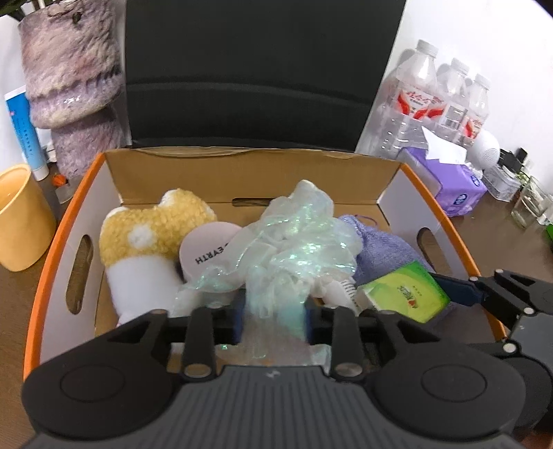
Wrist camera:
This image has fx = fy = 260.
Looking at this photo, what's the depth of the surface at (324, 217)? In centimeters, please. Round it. 17 cm.
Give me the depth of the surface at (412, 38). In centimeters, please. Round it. 26 cm.
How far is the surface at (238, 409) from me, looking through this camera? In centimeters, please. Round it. 5 cm.
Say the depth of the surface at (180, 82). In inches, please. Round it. 8 in.
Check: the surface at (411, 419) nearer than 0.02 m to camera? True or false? False.
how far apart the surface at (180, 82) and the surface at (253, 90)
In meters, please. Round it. 0.07 m.
